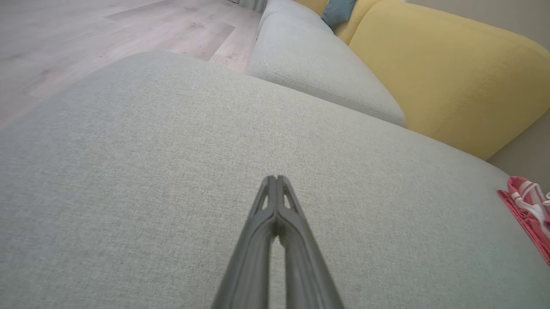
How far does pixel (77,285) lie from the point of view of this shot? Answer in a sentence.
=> In this image, the depth of pixel (77,285) is roughly 13.1 cm.
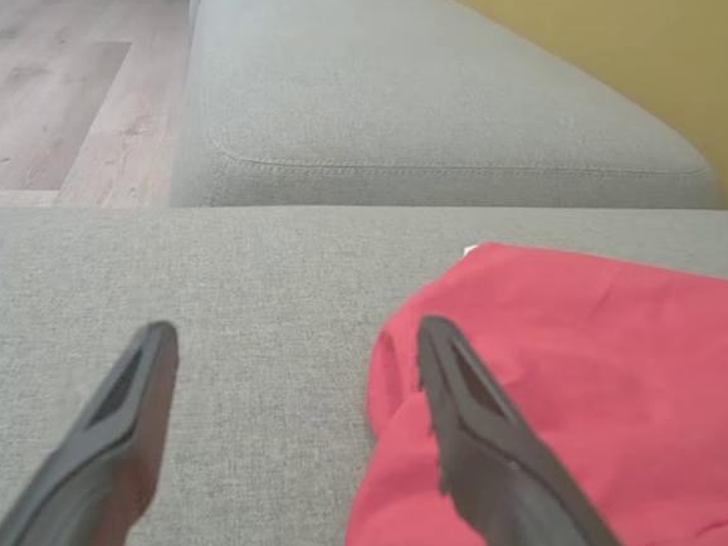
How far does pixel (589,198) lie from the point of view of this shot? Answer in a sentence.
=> In this image, the depth of pixel (589,198) is roughly 62.3 cm.
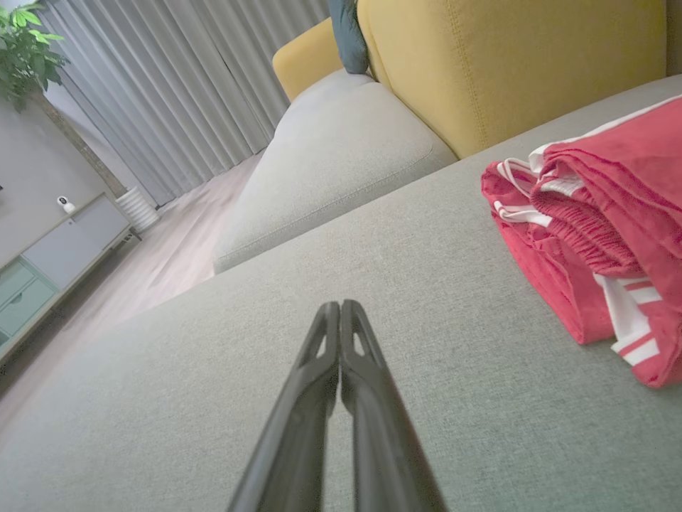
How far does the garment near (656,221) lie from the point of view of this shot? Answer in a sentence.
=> In this image, the depth of the garment near (656,221) is roughly 16.5 cm.
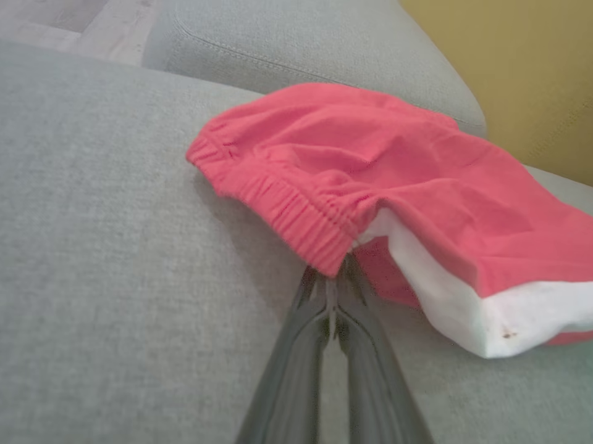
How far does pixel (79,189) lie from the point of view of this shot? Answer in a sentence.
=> In this image, the depth of pixel (79,189) is roughly 14.2 cm.
